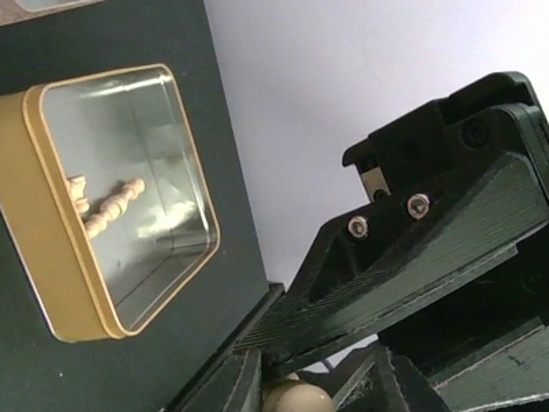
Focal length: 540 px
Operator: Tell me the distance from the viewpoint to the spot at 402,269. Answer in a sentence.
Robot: The estimated depth of the spot at 402,269 from the camera is 106 mm.
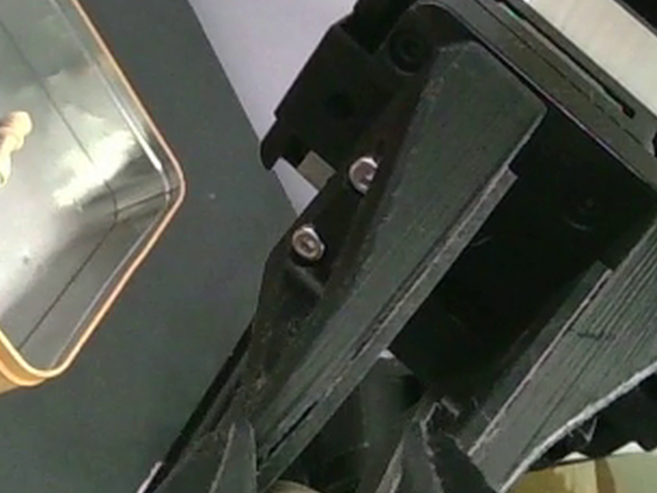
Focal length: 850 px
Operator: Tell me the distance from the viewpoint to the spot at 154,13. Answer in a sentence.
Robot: The estimated depth of the spot at 154,13 from the camera is 636 mm.
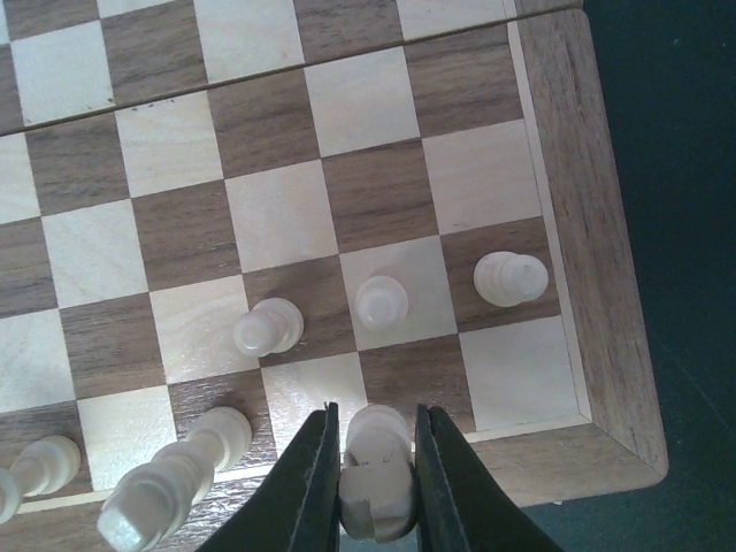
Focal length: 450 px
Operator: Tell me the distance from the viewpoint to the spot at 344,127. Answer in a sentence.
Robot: The estimated depth of the spot at 344,127 from the camera is 135 mm.
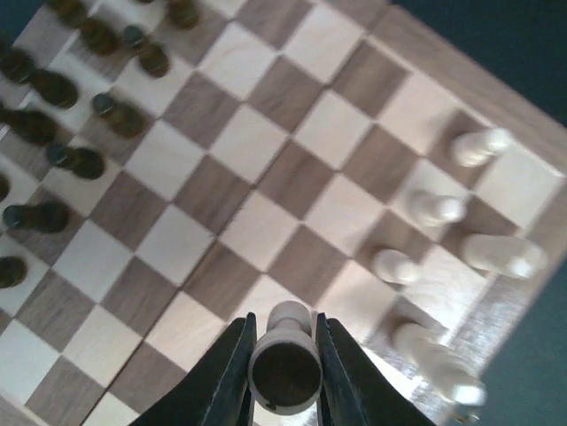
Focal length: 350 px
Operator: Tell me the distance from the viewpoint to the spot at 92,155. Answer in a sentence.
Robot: The estimated depth of the spot at 92,155 from the camera is 164 mm.
